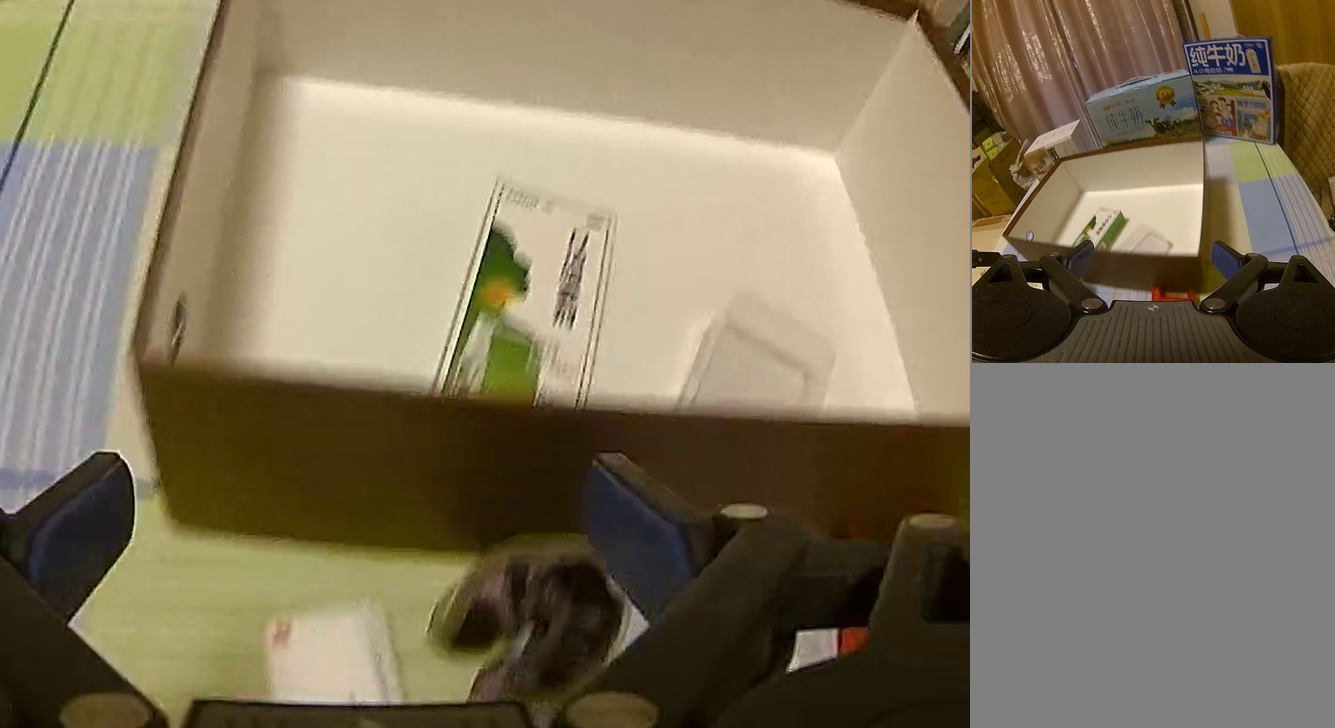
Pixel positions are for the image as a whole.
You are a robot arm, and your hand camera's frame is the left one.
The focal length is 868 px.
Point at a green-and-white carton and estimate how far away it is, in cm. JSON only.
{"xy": [530, 304], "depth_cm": 33.4}
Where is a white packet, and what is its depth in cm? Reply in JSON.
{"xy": [332, 654], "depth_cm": 24.8}
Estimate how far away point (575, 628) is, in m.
0.246
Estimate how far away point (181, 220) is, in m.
0.248
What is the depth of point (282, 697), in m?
0.239
